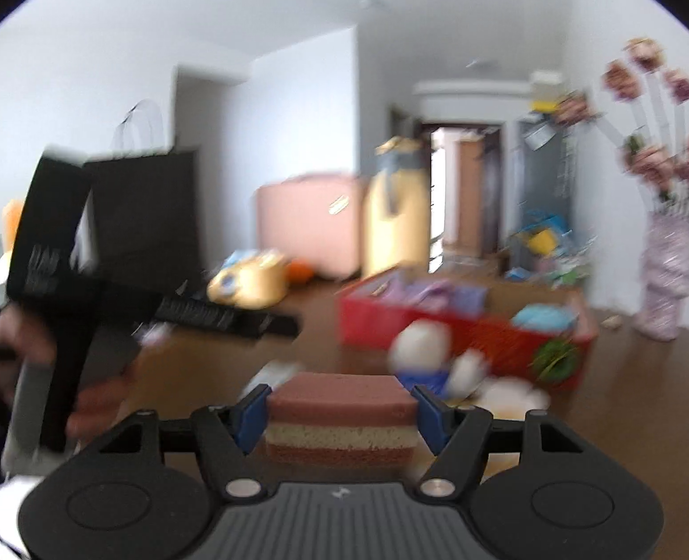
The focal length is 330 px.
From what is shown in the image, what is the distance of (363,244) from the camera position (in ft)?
2.46

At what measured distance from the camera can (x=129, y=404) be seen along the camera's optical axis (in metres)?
0.29

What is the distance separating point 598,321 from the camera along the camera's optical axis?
51.6 centimetres

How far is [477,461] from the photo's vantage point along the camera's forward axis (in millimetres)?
68

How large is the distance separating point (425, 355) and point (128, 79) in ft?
10.67

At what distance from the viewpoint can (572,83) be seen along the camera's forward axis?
2027 mm

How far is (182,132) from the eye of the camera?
4.00 m

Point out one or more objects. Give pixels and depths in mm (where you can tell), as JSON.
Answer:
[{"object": "brown table", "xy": [630, 437]}, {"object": "layered sponge", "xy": [342, 426], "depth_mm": 120}]

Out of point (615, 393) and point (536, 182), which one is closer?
point (615, 393)

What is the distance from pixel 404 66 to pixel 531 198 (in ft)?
7.82

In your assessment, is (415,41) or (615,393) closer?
(615,393)

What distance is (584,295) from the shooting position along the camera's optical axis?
176.4 centimetres

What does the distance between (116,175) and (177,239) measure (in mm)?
198

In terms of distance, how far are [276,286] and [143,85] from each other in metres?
2.95

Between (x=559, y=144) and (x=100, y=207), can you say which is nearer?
(x=100, y=207)

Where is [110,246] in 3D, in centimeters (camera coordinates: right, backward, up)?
(-45.1, -52.5, 7.7)

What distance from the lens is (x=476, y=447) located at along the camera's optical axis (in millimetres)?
72

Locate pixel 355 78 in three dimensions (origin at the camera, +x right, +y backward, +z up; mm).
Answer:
(106, -2759, 1950)
